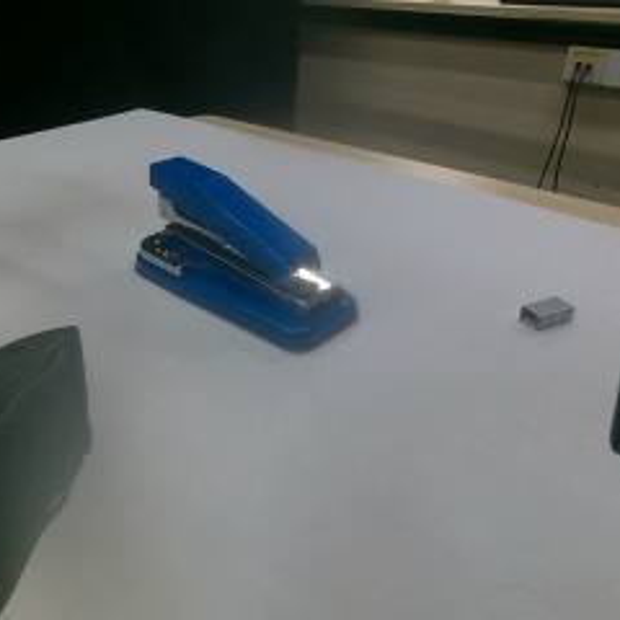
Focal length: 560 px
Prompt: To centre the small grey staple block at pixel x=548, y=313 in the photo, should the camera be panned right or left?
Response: right

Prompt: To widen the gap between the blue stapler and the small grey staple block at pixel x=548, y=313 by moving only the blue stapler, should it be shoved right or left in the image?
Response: left

